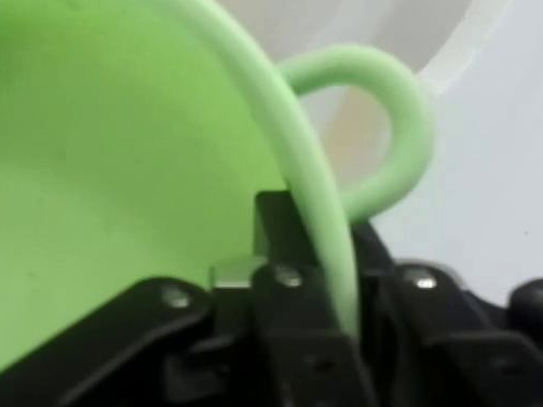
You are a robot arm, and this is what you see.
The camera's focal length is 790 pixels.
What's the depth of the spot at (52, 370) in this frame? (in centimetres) About 10.2 centimetres.
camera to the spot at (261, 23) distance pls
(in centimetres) Around 33.8 centimetres.
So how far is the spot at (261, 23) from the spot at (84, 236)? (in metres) It comes to 0.171 metres.
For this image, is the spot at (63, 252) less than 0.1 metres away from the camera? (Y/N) N
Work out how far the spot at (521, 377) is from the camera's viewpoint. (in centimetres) The depth is 10.2 centimetres.
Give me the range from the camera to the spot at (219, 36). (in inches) It's 5.7 inches away.
